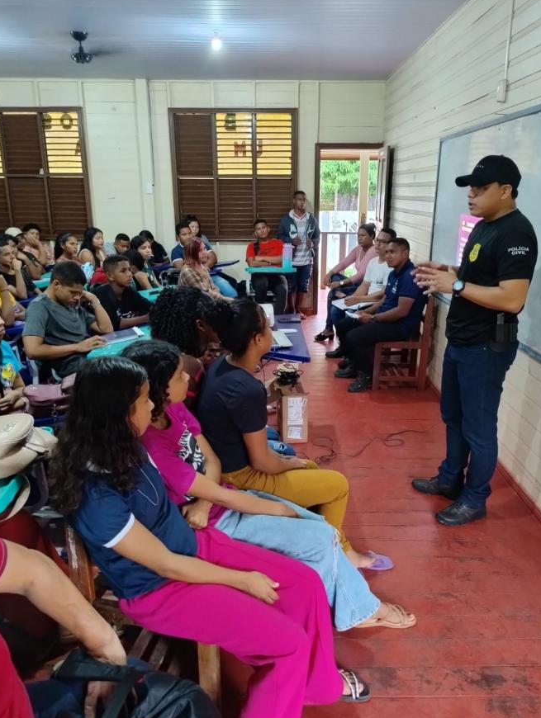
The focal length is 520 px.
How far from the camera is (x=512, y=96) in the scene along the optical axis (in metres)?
2.86

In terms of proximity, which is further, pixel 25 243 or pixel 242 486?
pixel 25 243

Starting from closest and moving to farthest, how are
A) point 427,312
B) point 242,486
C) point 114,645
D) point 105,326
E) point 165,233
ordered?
point 114,645, point 242,486, point 105,326, point 427,312, point 165,233

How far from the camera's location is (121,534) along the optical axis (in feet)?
4.02

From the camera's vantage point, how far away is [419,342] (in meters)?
4.16

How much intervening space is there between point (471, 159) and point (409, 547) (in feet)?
8.20

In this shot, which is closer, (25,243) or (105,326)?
(105,326)

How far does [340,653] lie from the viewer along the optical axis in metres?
1.79

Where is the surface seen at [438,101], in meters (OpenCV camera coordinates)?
(1.34, -2.06, 4.16)

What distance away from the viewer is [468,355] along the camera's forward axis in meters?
2.30

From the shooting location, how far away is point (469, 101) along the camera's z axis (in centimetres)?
346

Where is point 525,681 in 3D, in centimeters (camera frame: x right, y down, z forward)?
(83, 105, 166)

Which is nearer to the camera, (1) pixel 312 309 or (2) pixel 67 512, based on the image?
(2) pixel 67 512

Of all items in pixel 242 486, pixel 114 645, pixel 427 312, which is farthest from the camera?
pixel 427 312

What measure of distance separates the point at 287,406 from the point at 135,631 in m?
1.69

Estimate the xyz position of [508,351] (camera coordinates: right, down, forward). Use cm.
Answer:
(104, -3, 224)

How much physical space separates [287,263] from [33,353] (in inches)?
144

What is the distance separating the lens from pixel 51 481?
1.25 meters

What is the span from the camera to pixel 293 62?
17.3 feet

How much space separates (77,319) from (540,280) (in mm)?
2520

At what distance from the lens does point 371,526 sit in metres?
2.47

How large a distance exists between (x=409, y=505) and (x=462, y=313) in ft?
3.34

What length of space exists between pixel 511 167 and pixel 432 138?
8.16ft
